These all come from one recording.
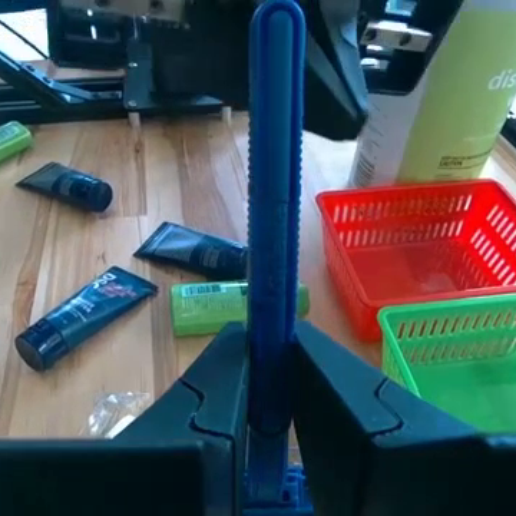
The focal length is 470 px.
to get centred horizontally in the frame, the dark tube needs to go right.
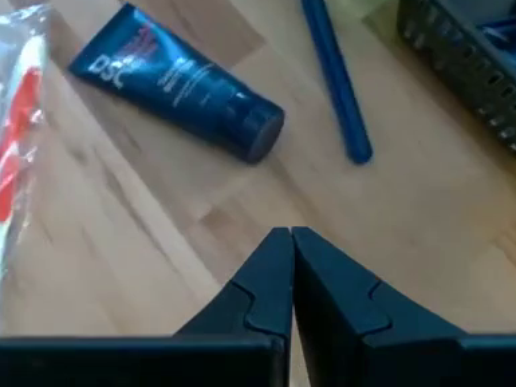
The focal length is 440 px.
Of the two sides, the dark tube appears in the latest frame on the left.
